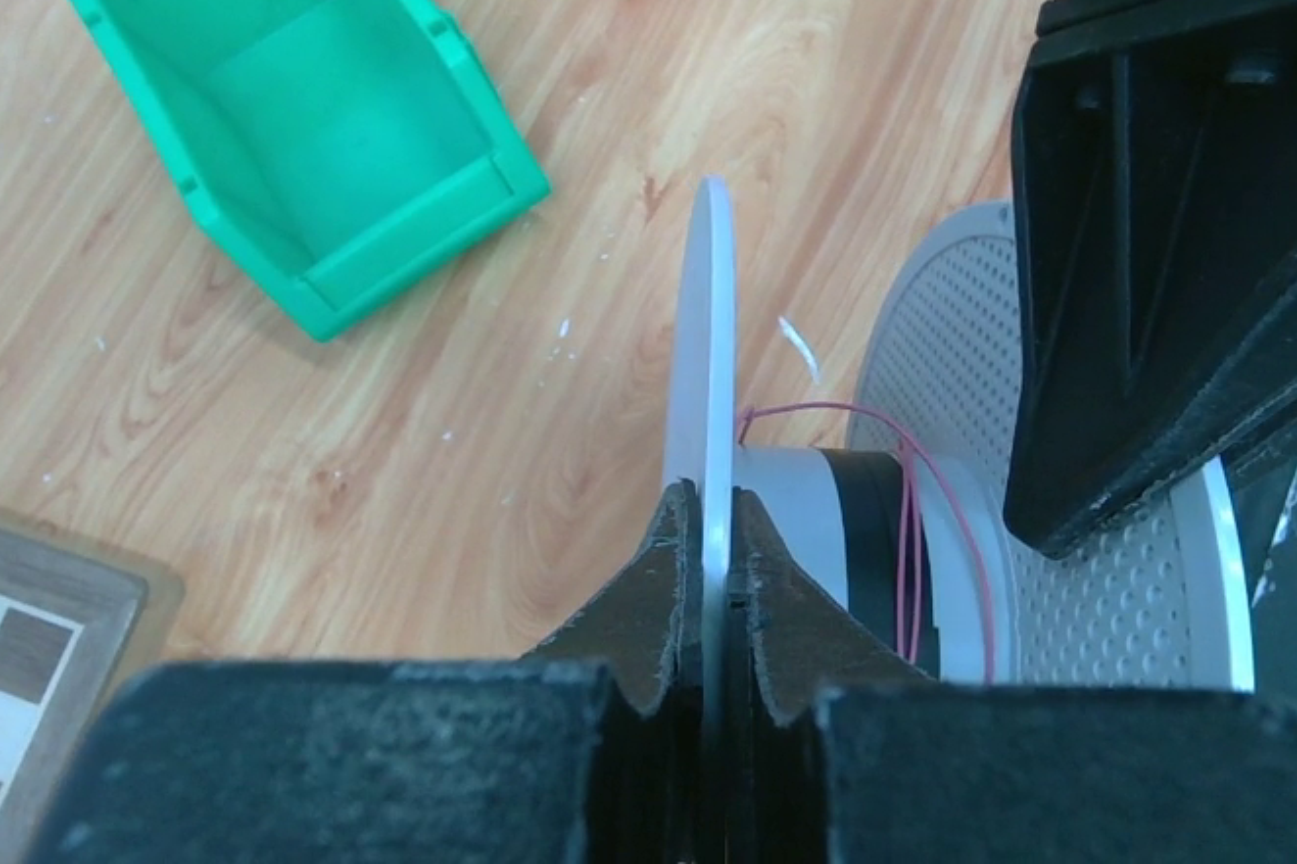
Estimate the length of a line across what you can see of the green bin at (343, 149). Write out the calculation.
Actual span ≈ 12.0 cm
Edges: (165, 164), (438, 9)
Apparent span = √((438 − 165)² + (164 − 9)²) = 314 px
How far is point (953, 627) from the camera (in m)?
0.161
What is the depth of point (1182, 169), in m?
0.115
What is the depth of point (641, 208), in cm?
39.5
